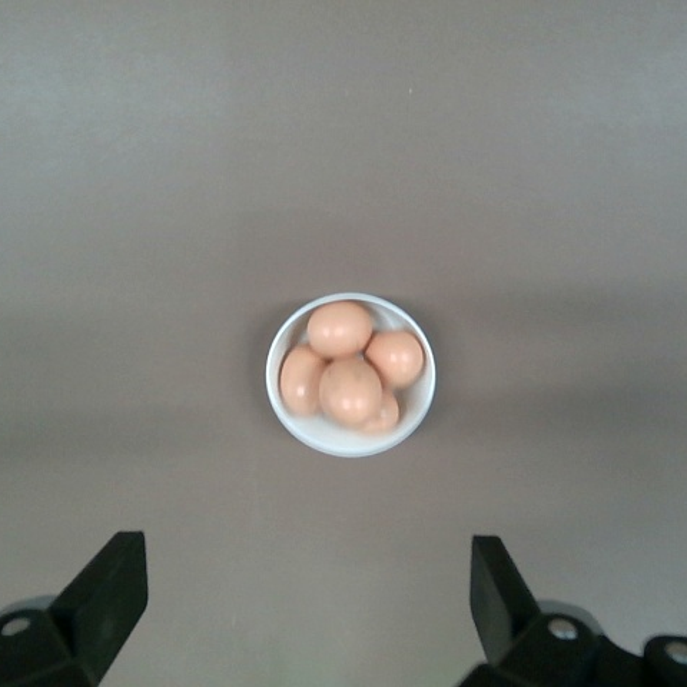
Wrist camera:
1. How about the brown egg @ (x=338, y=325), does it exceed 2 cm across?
Yep.
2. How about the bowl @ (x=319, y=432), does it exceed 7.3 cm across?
Yep.
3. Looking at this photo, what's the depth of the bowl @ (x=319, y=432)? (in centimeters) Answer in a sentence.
Looking through the camera, the bowl @ (x=319, y=432) is about 41.2 cm away.
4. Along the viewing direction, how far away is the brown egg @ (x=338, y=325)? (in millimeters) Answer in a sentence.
Relative to the camera, the brown egg @ (x=338, y=325) sits at a depth of 379 mm.
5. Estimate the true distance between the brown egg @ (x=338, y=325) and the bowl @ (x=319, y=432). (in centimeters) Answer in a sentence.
Taking depth into account, the brown egg @ (x=338, y=325) and the bowl @ (x=319, y=432) are 8.6 cm apart.
